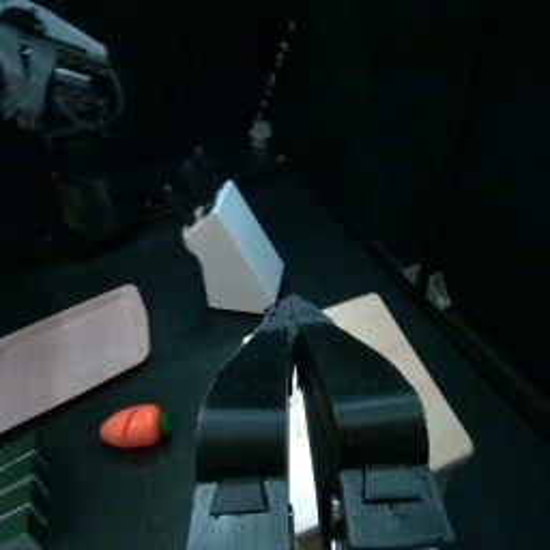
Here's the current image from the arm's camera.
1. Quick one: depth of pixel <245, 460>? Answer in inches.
~2.8 inches
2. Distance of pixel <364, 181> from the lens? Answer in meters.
~0.587 meters
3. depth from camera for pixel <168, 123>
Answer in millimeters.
~907 millimeters
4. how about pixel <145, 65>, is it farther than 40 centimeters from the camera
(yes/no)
yes
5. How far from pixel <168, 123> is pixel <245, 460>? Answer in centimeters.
~94.4 centimeters
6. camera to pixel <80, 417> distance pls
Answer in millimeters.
~416 millimeters
